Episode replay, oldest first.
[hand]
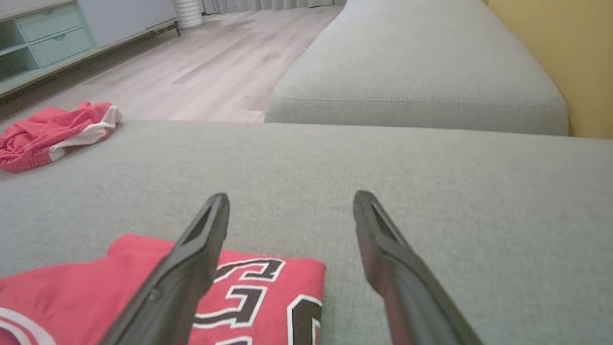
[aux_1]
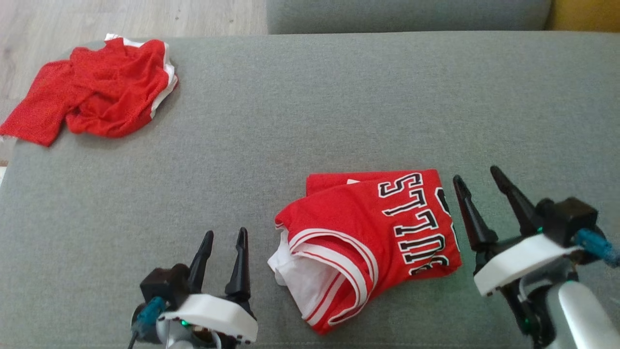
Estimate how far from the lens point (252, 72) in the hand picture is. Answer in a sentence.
Looking through the camera, point (252, 72) in the hand picture is about 1856 mm away.
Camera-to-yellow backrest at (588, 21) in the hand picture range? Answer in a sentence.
The yellow backrest at (588, 21) in the hand picture lies at roughly 551 mm from the camera.
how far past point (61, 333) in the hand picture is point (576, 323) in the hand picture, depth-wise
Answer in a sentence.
The front-to-back separation from point (61, 333) in the hand picture back to point (576, 323) in the hand picture is 25 mm.
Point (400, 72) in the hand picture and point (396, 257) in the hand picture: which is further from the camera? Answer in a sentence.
Of the two, point (400, 72) in the hand picture and point (396, 257) in the hand picture, the farther is point (400, 72) in the hand picture.
